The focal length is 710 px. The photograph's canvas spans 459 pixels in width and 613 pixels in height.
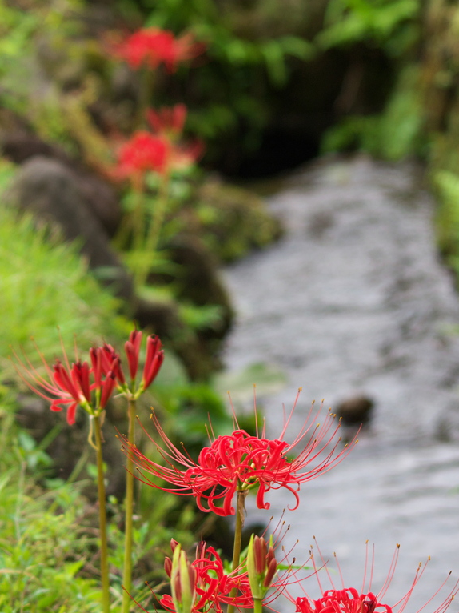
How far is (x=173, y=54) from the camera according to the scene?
4.67 m

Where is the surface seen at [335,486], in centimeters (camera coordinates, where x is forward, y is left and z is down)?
(372, -56, 95)

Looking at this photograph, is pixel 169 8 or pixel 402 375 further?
pixel 169 8

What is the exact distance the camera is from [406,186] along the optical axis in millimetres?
8257

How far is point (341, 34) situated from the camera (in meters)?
9.84

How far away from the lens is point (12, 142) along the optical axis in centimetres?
482

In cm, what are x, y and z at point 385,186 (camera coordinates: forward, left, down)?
(837, -182, -141)

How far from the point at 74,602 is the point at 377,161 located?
27.8 feet

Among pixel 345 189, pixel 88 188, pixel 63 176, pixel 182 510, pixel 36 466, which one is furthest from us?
pixel 345 189

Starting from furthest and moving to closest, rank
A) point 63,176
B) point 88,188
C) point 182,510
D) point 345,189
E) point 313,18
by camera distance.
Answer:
point 313,18 → point 345,189 → point 88,188 → point 63,176 → point 182,510

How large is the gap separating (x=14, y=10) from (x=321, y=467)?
700 centimetres

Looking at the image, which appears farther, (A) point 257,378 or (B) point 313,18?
(B) point 313,18

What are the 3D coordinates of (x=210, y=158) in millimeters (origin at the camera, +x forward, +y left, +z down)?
(10034, 259, -2058)

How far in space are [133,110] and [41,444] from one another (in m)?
5.34

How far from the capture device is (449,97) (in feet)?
25.0

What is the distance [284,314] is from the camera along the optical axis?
19.4 feet

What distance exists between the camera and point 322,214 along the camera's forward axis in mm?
7889

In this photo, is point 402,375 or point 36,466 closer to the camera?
point 36,466

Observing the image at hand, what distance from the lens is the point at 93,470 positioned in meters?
1.94

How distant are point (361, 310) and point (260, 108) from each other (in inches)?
214

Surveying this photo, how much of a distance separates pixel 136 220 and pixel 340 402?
5.69 ft

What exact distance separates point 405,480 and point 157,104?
23.0ft

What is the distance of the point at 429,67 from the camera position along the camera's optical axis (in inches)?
340
